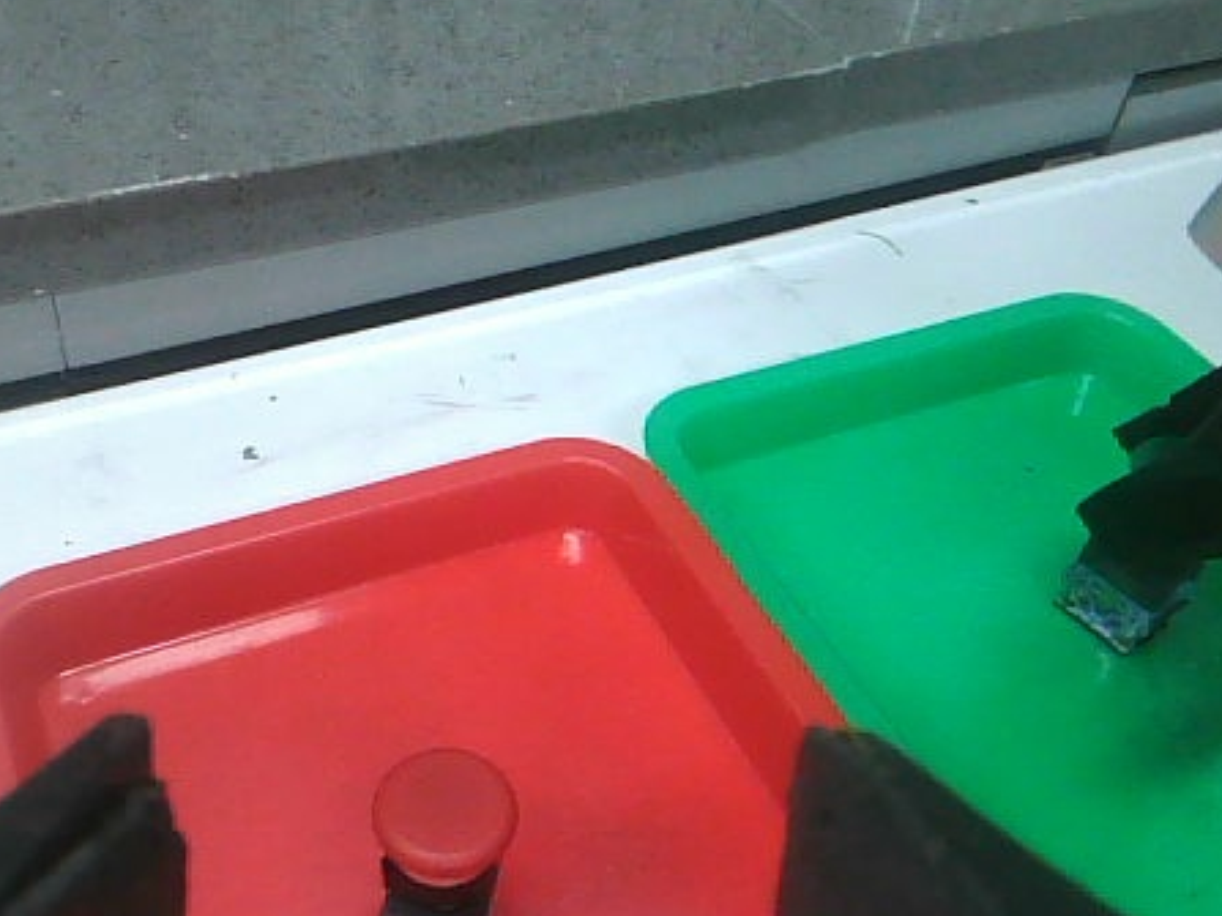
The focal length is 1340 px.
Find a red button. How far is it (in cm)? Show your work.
Pixel: (446, 802)
Opposite edges: (396, 864), (493, 767)
Size in pixels = √((493 - 396)² + (864 - 767)²) = 137 px
Physical size ≈ 3.6 cm
Depth = focal length × physical size / size in pixels = 1340 × 3.6 / 137 = 35.2 cm
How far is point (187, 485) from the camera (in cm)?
53.4
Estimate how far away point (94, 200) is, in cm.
50.6
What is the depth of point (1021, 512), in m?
0.549
